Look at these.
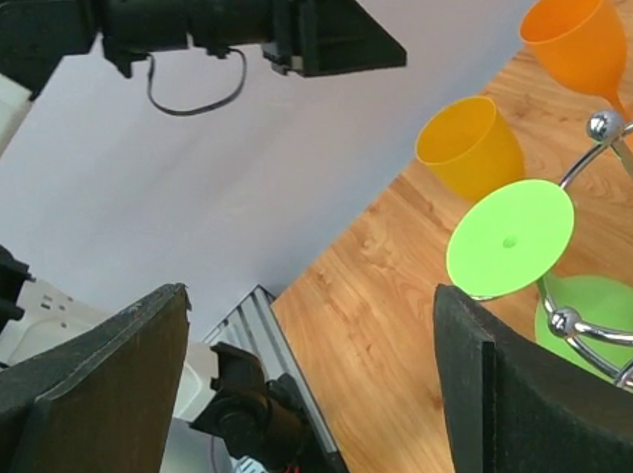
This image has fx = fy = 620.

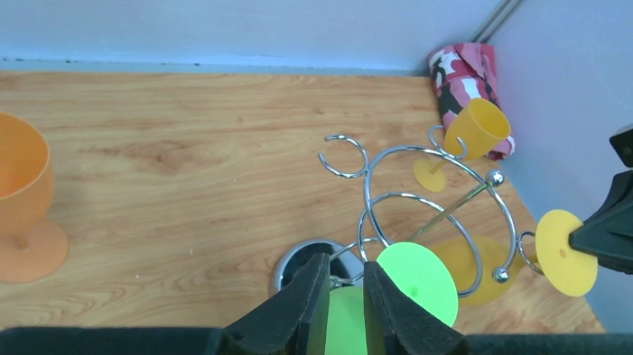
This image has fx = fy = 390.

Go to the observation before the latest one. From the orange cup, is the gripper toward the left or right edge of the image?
left
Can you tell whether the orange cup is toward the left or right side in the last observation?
left
